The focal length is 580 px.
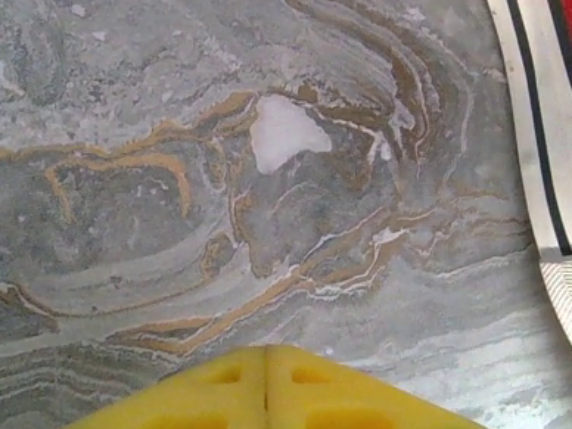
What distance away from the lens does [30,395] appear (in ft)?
0.351

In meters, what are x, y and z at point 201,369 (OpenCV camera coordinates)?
(-0.012, 0.022, 0.083)

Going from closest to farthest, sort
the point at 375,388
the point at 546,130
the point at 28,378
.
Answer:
the point at 375,388, the point at 28,378, the point at 546,130

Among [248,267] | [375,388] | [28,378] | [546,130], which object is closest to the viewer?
[375,388]

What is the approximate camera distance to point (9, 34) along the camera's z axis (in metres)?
0.111

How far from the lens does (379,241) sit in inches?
5.81

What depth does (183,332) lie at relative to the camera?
0.400 feet

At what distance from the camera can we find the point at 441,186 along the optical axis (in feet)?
0.522

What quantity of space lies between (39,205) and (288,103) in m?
0.062

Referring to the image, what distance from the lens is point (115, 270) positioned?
0.382 feet

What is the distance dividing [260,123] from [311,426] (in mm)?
79

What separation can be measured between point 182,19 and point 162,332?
2.73 inches

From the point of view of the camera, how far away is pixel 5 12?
0.111 m

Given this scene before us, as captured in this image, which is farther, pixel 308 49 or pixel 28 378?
pixel 308 49

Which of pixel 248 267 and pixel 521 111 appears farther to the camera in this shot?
pixel 521 111

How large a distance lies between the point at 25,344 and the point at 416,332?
0.092 metres

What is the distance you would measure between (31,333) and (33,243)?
0.017 m

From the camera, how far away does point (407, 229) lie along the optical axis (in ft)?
0.500

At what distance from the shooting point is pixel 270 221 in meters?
0.134

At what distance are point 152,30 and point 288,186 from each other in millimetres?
47

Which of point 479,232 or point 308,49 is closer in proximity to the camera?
point 308,49

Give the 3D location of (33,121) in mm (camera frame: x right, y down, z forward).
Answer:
(-51, -18, 111)

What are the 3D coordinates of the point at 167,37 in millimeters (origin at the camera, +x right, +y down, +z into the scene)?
(-27, -40, 127)
